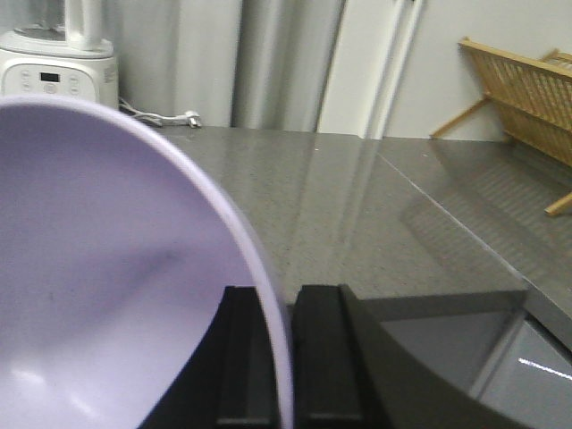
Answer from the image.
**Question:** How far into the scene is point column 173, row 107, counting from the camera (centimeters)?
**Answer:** 103.2cm.

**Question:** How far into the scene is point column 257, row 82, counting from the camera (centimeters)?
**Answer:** 105.0cm.

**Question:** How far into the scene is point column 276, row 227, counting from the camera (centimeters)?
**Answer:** 70.7cm.

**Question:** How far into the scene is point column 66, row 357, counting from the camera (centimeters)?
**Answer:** 15.7cm.

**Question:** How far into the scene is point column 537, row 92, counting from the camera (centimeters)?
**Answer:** 98.9cm.

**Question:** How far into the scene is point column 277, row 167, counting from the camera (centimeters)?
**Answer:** 91.3cm.

